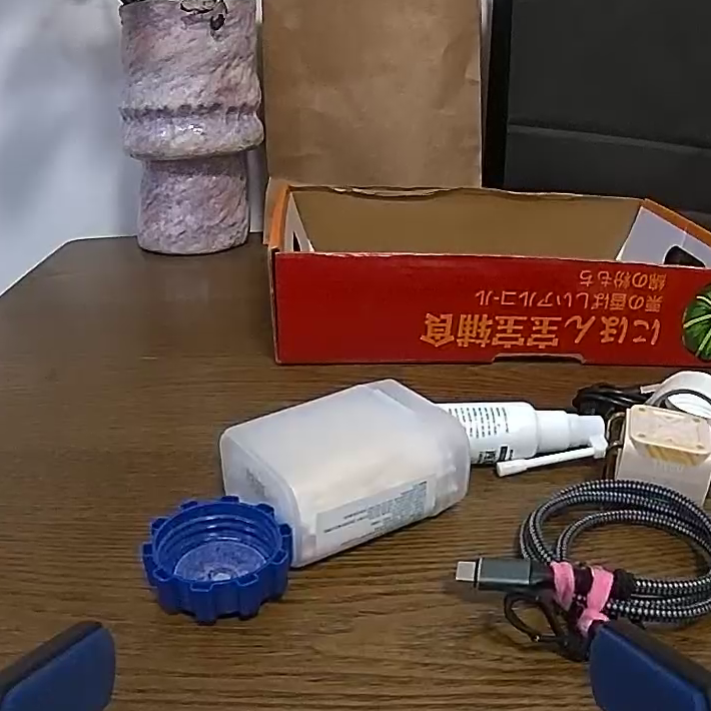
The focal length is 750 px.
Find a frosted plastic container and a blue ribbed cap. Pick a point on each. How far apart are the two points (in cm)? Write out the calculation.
Frosted plastic container: at (356, 464), depth ≈ 28.3 cm
Blue ribbed cap: at (216, 559), depth ≈ 26.5 cm
Offset across the image ≈ 6.1 cm
Depth offset = 28.3 - 26.5 = 1.8 cm
Total distance = √(offset across the image² + depth offset²) = √(6.1² + 1.8²) = 6.4 cm
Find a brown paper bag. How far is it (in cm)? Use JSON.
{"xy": [372, 61], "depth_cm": 62.6}
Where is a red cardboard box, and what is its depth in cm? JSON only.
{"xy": [372, 273], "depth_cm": 41.7}
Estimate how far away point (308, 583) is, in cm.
27.6
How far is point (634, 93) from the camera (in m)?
0.588
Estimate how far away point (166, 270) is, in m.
0.630
